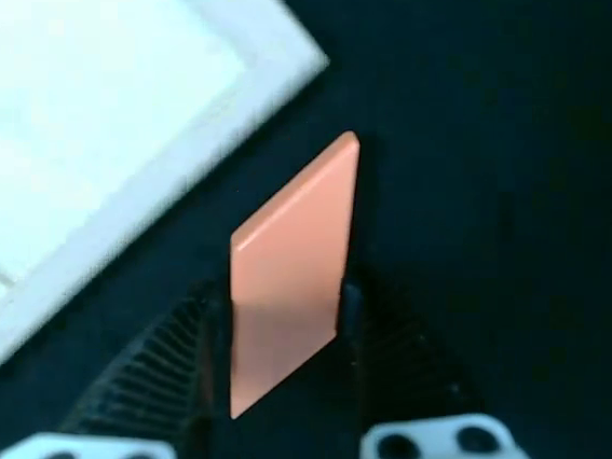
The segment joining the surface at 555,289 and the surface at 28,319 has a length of 13.3cm.
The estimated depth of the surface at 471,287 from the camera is 12.9cm.
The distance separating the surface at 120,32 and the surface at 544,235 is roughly 10.8cm.
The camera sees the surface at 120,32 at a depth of 9.5cm.
